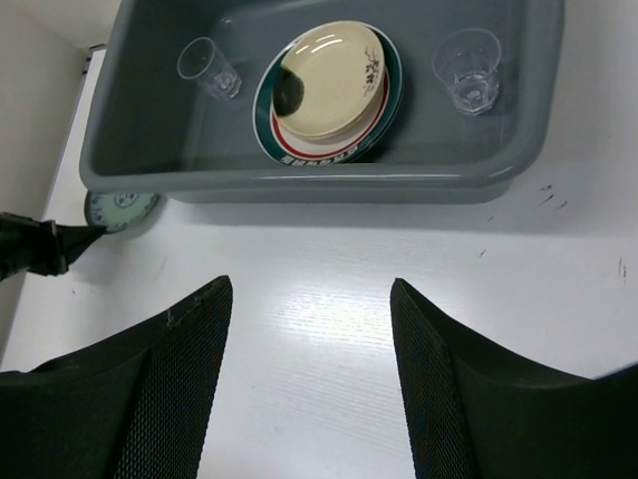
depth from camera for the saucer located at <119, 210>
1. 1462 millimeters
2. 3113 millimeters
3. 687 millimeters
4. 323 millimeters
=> 3.
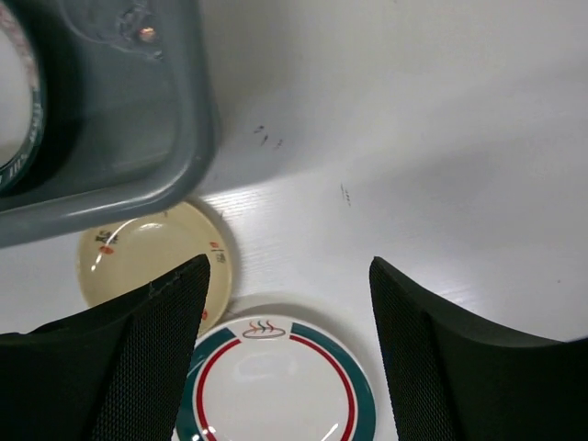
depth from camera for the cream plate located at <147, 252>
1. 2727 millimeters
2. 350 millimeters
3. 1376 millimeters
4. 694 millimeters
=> 2.
